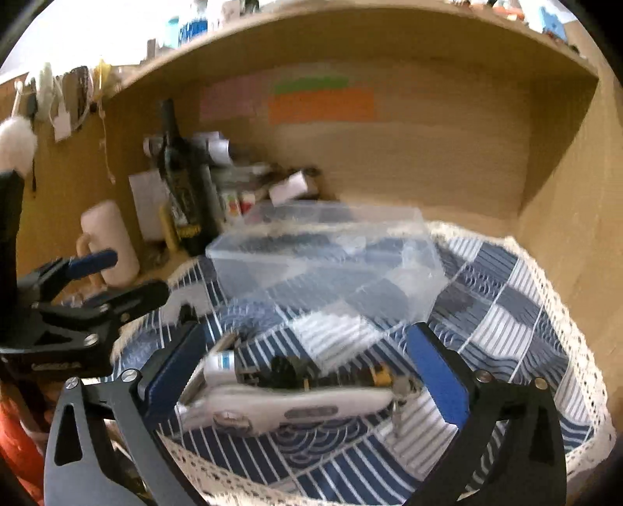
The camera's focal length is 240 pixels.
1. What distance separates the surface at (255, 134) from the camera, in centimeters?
44 centimeters.
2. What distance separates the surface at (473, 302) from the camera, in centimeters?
25 centimeters.
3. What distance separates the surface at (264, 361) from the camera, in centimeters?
22 centimeters.
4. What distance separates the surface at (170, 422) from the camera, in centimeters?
15 centimeters.
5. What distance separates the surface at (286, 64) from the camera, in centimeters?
34 centimeters.
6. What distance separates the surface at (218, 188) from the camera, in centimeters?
39 centimeters.
